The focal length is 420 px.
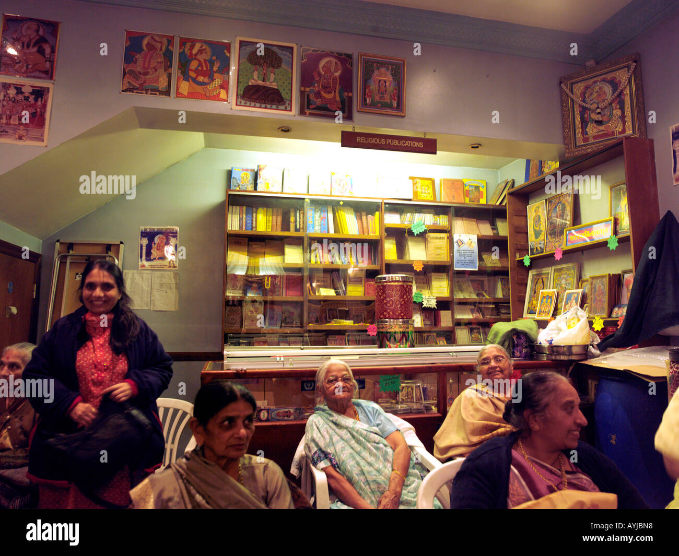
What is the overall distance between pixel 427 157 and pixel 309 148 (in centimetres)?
115

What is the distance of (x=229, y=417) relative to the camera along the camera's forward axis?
3.62 ft

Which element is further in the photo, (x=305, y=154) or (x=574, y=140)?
(x=305, y=154)

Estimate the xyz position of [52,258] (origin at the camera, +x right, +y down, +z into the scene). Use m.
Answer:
(-1.13, -0.08, 1.66)

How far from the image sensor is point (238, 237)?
3703 millimetres

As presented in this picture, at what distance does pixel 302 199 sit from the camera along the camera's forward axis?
383cm

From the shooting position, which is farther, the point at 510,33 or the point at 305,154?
the point at 305,154

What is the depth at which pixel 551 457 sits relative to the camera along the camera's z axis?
1.24 metres

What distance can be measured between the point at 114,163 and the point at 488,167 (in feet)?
11.3

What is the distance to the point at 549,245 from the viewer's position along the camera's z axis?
337 cm

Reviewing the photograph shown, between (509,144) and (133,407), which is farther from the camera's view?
(509,144)

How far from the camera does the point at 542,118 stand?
2.76 metres

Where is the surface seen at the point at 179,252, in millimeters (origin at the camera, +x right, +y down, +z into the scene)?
(-1265, -199, 3348)

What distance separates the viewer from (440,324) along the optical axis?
4.09 m

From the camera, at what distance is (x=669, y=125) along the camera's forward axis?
247 cm

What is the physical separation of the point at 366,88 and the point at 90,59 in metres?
1.45

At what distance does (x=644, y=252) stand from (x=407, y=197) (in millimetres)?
2098

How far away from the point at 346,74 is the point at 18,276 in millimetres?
1915

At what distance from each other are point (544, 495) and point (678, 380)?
89 cm

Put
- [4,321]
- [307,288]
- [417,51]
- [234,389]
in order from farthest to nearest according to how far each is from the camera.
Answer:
[307,288]
[417,51]
[4,321]
[234,389]

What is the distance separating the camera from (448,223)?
13.8 ft

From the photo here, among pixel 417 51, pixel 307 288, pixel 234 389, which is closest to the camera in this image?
pixel 234 389

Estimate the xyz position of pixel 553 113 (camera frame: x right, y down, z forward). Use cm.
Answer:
(141, -109, 279)
